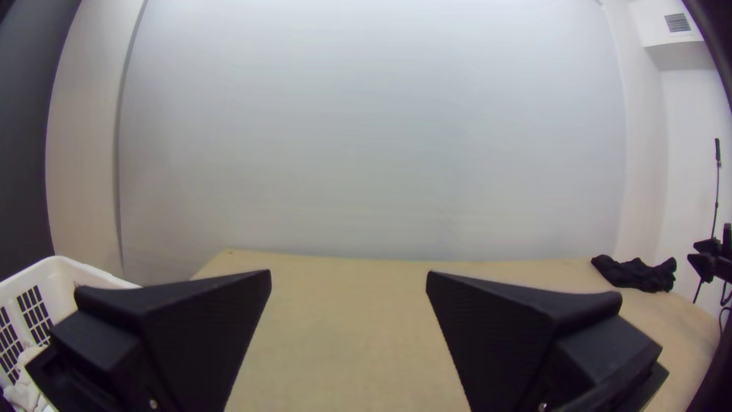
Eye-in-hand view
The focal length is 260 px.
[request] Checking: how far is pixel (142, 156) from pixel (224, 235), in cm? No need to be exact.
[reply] 31
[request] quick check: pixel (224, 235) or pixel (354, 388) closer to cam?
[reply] pixel (354, 388)
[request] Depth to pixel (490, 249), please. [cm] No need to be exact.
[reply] 63
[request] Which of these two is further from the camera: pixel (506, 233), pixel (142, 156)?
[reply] pixel (506, 233)
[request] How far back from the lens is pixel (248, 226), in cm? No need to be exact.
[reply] 57
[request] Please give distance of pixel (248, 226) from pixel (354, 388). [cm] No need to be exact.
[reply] 46
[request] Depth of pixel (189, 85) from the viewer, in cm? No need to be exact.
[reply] 49
